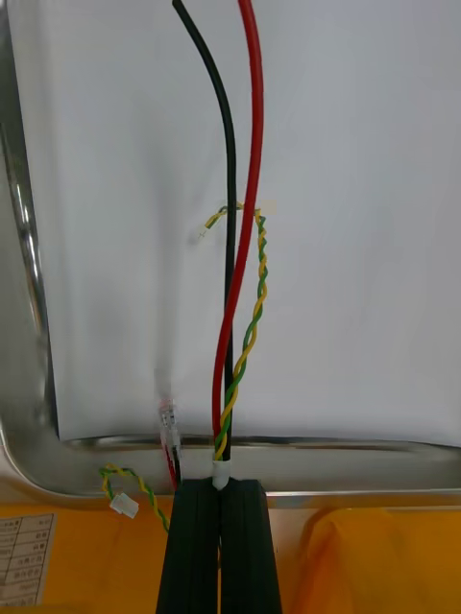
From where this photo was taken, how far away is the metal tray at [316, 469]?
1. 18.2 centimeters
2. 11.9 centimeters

1

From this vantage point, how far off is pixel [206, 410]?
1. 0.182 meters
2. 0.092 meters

1

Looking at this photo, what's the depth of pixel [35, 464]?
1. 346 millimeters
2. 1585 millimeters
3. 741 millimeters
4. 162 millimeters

4

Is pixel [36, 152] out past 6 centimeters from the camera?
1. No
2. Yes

2

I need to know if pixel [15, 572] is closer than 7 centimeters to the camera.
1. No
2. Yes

1

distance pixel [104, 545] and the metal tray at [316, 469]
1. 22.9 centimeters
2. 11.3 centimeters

2

